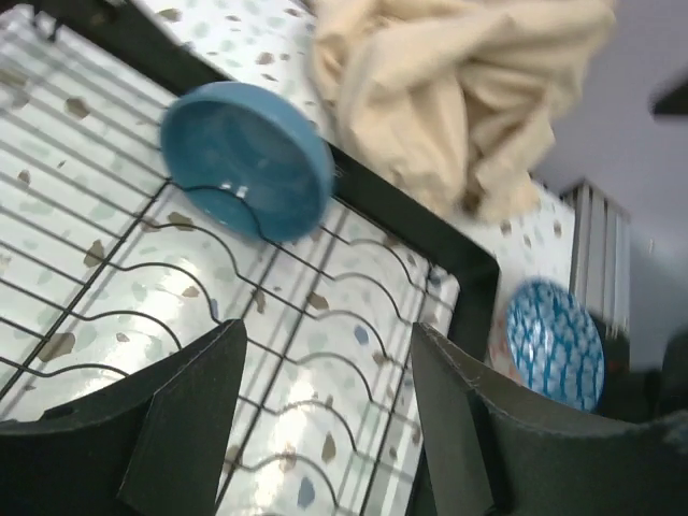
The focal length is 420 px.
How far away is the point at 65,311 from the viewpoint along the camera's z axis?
25.8cm

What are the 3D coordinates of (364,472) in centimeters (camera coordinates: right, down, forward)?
(1.0, 15.4, 30.3)

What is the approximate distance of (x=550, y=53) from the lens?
0.386 m

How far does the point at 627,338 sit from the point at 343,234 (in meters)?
0.369

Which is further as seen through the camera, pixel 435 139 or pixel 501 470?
pixel 435 139

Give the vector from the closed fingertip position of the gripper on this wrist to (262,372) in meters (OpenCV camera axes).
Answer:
(-0.054, 0.055, 0.149)

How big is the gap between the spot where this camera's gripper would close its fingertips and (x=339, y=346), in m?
0.187

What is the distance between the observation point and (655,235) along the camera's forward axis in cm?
60.0

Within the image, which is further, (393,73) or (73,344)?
(393,73)

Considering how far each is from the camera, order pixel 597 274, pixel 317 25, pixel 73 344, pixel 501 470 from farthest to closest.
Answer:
pixel 597 274
pixel 317 25
pixel 73 344
pixel 501 470

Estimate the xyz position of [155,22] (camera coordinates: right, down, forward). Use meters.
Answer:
(-0.129, -0.158, 0.273)

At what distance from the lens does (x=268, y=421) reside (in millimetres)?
287

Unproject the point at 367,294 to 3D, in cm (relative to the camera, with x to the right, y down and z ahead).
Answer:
(1.4, 2.8, 35.9)

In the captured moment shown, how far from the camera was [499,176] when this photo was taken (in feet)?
1.185

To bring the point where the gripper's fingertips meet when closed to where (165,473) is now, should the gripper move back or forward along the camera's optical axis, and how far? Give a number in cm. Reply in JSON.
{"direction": "back", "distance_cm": 6.5}

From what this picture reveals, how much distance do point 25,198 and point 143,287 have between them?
0.308 feet

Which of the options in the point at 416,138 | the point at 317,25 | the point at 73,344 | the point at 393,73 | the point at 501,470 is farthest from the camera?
the point at 317,25

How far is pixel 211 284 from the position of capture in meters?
0.304

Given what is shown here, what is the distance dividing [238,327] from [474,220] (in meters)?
0.363

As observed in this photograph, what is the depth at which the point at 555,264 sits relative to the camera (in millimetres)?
488

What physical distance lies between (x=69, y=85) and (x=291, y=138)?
8.01 inches

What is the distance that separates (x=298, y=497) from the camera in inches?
10.95

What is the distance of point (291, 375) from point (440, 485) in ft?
0.702

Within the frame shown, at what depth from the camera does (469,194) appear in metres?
0.403

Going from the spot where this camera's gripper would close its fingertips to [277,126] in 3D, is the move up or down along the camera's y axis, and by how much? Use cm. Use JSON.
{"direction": "up", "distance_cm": 9.9}

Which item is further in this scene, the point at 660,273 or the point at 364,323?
the point at 660,273

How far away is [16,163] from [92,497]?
301 millimetres
